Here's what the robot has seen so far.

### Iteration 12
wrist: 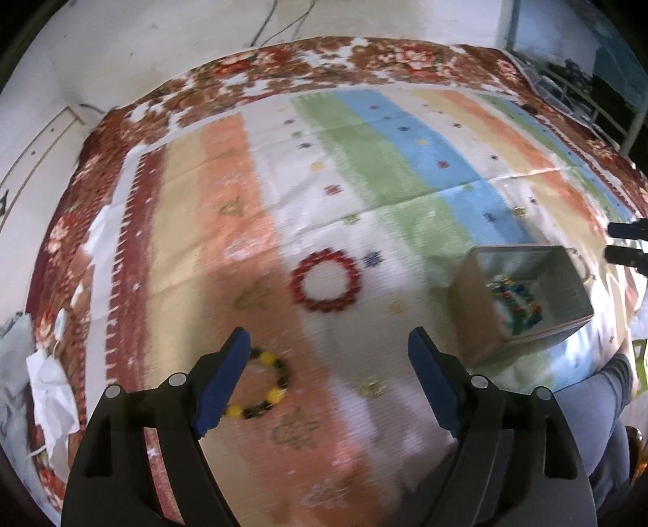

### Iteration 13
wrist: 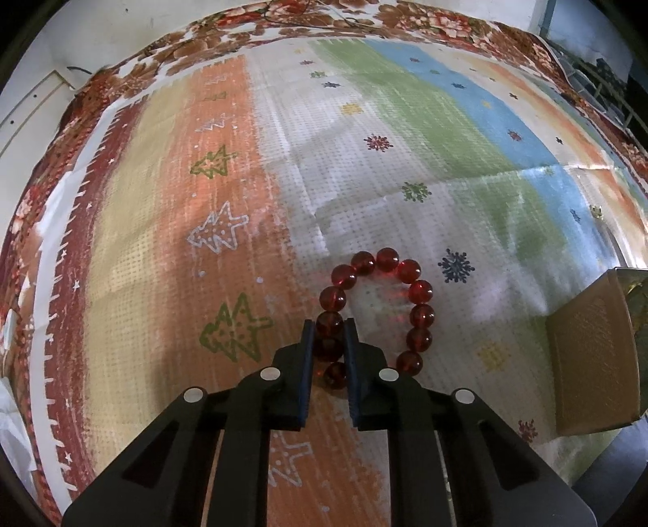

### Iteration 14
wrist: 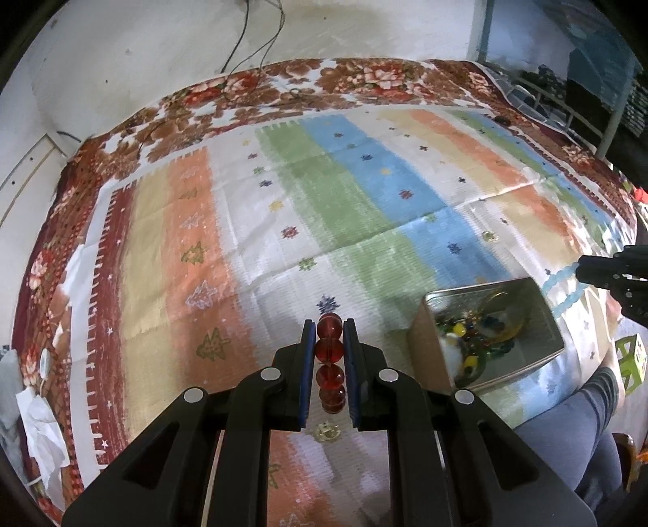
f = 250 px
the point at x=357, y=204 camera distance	355 mm.
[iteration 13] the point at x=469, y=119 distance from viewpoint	209 mm.
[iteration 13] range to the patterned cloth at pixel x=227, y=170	171 mm.
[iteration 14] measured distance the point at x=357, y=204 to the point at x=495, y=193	290 mm.
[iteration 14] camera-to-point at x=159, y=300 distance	266 mm.
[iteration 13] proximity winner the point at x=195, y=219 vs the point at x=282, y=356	The point at x=282, y=356.
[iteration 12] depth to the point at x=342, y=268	260 mm.
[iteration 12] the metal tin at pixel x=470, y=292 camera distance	193 mm.
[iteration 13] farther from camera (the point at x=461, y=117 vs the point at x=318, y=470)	The point at x=461, y=117.
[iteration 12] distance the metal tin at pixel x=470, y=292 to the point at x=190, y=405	215 mm.
